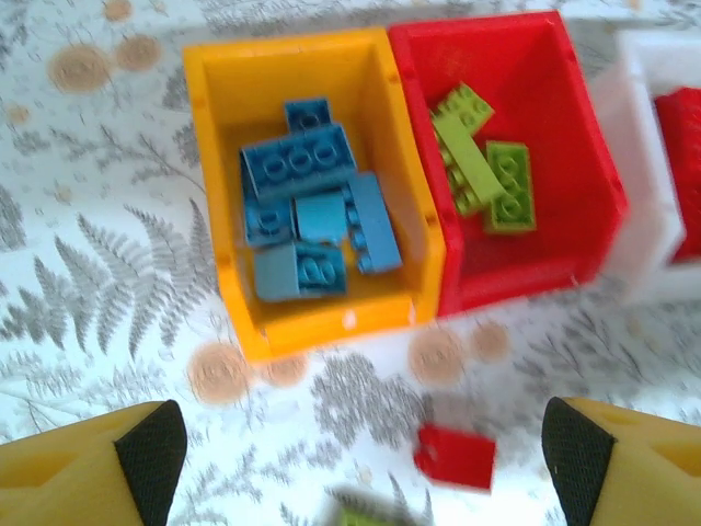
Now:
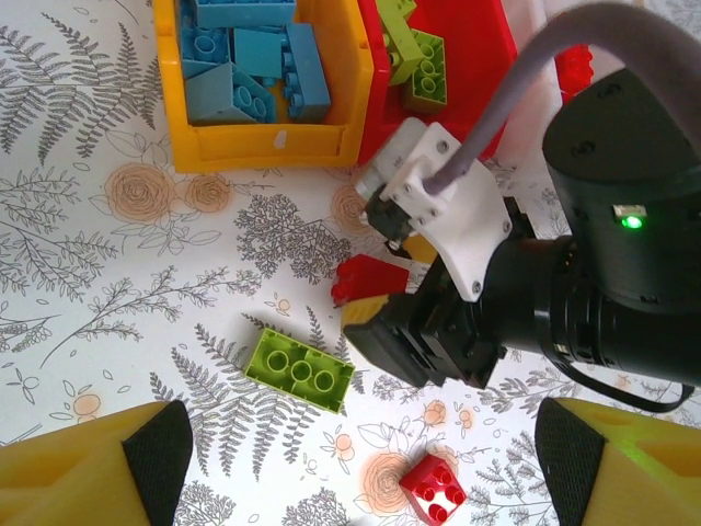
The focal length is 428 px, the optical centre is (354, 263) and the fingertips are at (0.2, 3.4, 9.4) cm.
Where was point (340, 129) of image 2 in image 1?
[412, 301]
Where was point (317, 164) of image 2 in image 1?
[390, 331]
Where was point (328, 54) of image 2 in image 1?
[394, 210]
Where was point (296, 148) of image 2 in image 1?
[366, 323]
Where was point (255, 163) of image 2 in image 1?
[326, 345]
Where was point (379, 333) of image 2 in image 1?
out of view
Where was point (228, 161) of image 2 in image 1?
[298, 345]
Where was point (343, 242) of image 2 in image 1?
[424, 399]
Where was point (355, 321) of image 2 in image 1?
out of view
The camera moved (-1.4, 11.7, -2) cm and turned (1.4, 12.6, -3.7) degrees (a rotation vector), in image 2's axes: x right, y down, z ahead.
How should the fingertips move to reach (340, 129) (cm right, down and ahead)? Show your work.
In image 1: (412, 301)
Lens distortion: small
Without the rotation = (412, 301) rotated by (-1.4, -12.6, 3.7) degrees = (315, 312)
Disparity in y = 312 - 129 = 183 px
Pixels from centre = 312 - 263 = 49 px
Depth = (focal length * move down - pixels from centre * move ahead) / disparity = (428 * 11.7 - 49 * (-2)) / 183 = (5007.6 - (-98)) / 183 = 5105.6 / 183 = 27.9 cm
Right of the camera = (x - centre x) * depth / focal length = (340 - 354) * 27.9 / 428 = -0.9 cm
Down from the camera = (y - centre y) * depth / focal length = (129 - 263) * 27.9 / 428 = -8.7 cm
Offset = (right, down, depth) - fingertips = (-0.9, -8.7, 27.9) - (0.2, 3.4, 9.4) = (-1.1, -12.1, 18.5) cm
Is that point where the fingertips would close? no
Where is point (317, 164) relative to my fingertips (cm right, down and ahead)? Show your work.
In image 1: (390, 331)
Lens distortion: small
Without the rotation = (390, 331) rotated by (-1.4, -12.6, 3.7) degrees = (291, 341)
Disparity in y = 341 - 164 = 177 px
Pixels from centre = 341 - 263 = 78 px
Depth = (focal length * move down - pixels from centre * move ahead) / disparity = (428 * 11.7 - 78 * (-2)) / 177 = (5007.6 - (-156)) / 177 = 5163.6 / 177 = 29.2 cm
Right of the camera = (x - centre x) * depth / focal length = (317 - 354) * 29.2 / 428 = -2.5 cm
Down from the camera = (y - centre y) * depth / focal length = (164 - 263) * 29.2 / 428 = -6.8 cm
Offset = (right, down, depth) - fingertips = (-2.5, -6.8, 29.2) - (0.2, 3.4, 9.4) = (-2.7, -10.2, 19.8) cm
Is that point where the fingertips would close? no
